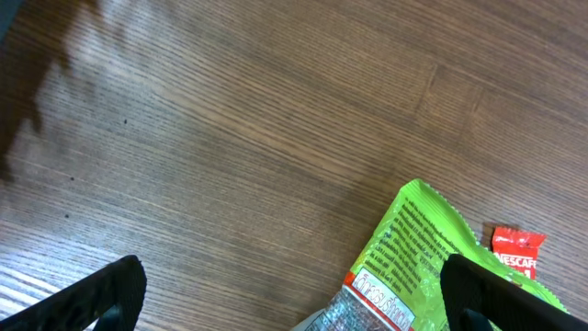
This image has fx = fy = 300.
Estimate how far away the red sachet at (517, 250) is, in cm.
20.4
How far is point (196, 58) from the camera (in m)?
0.18
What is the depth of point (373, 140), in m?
0.20
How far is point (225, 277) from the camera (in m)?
0.18
